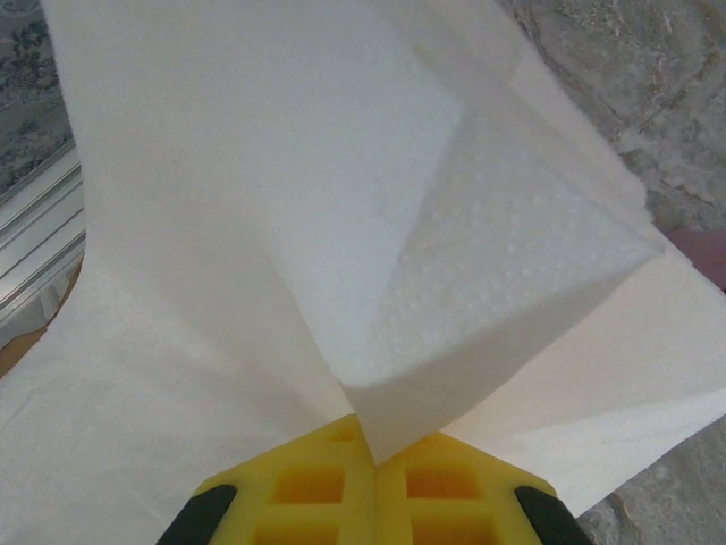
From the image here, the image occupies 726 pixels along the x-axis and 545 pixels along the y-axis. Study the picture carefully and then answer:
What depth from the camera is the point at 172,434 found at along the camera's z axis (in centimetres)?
16.3

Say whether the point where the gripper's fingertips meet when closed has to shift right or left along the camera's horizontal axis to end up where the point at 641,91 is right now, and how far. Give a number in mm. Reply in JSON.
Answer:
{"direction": "right", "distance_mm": 177}

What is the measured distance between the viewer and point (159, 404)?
16.2 cm

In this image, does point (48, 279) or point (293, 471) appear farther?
point (48, 279)

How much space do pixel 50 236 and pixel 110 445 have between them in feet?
0.449

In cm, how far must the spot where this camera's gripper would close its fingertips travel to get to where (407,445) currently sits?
2.0

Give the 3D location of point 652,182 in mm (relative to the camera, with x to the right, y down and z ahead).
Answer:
(190, -61, 295)

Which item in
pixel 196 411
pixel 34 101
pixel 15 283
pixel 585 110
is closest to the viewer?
pixel 196 411

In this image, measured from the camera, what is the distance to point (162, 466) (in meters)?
0.167

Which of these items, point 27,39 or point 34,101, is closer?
point 27,39

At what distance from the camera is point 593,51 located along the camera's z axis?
280mm

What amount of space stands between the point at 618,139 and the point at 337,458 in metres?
0.298

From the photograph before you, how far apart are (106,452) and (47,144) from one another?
0.174 metres

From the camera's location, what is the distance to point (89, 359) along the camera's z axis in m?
0.161

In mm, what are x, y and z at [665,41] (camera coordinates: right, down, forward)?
(195, -152, 289)

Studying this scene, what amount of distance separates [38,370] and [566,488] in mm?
187

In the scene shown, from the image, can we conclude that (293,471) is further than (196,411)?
No

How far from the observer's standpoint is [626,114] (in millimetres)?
287

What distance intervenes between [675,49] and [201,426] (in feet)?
1.175

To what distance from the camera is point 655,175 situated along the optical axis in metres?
0.295

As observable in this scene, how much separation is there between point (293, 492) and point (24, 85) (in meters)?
0.224

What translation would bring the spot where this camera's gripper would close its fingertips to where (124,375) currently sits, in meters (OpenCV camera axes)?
(-0.090, 0.002, 0.068)

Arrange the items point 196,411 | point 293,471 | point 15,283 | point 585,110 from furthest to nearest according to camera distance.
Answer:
1. point 585,110
2. point 15,283
3. point 196,411
4. point 293,471

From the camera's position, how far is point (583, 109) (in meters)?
0.281

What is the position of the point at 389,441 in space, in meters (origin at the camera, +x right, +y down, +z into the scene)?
(0.004, 0.029, 0.076)

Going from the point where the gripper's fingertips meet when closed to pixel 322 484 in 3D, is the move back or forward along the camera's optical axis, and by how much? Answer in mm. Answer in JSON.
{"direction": "back", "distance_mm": 22}

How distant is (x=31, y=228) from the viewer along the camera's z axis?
24.0cm
